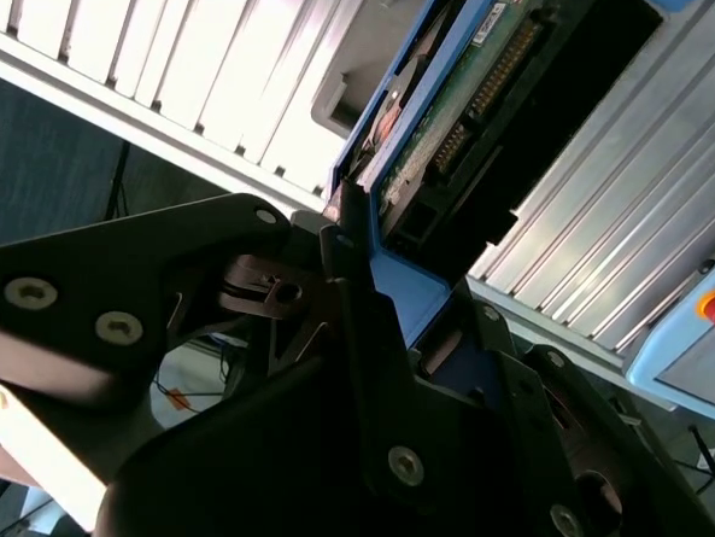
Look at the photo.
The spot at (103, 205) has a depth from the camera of 132.5 centimeters.
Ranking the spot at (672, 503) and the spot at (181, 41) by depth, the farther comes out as the spot at (181, 41).
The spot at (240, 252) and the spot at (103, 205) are 141.4 centimeters apart.
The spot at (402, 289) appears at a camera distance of 13.0 centimeters.
